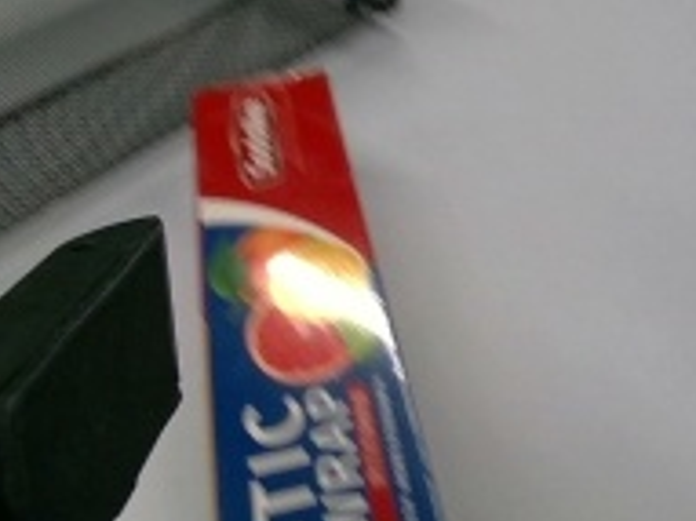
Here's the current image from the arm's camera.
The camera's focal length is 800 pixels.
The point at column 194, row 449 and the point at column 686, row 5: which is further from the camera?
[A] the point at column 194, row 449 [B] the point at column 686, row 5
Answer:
B
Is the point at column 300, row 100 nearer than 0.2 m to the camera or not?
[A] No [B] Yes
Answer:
A
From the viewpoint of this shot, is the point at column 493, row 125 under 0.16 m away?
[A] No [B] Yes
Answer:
A
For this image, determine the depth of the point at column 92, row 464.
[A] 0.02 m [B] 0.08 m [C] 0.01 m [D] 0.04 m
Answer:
B
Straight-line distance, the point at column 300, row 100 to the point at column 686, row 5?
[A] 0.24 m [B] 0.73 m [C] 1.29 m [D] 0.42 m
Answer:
A
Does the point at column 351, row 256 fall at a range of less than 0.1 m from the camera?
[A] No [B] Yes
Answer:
A
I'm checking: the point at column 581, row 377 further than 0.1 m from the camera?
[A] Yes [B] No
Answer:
A
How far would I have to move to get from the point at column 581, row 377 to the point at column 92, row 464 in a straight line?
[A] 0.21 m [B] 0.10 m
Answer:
A
